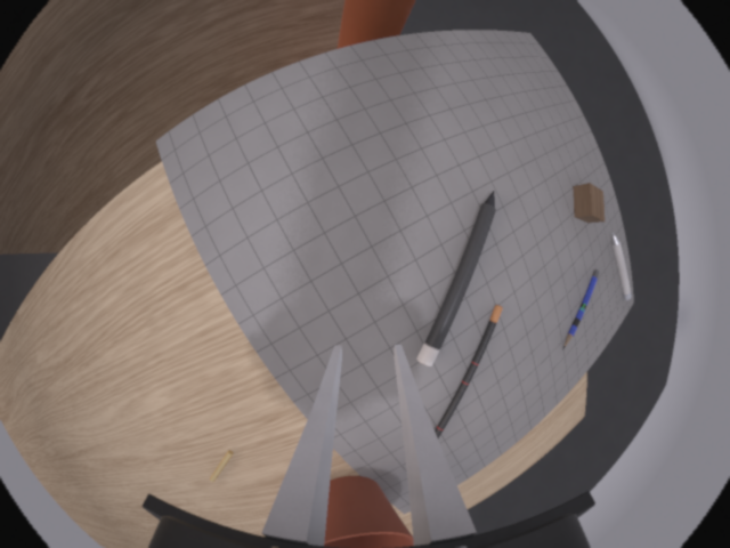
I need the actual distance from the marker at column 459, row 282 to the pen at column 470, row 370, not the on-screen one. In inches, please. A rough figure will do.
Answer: 3 inches
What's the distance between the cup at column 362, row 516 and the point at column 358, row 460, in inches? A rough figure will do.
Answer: 2 inches
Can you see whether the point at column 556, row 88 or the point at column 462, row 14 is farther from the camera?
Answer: The point at column 462, row 14
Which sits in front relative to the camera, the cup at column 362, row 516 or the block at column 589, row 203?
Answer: The cup
